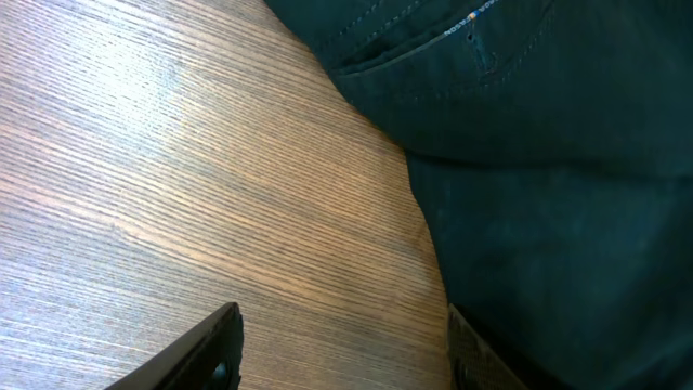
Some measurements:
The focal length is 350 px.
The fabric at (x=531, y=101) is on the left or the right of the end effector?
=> right
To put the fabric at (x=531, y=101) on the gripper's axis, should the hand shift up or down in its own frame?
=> up
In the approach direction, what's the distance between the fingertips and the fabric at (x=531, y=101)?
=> 7.7 cm
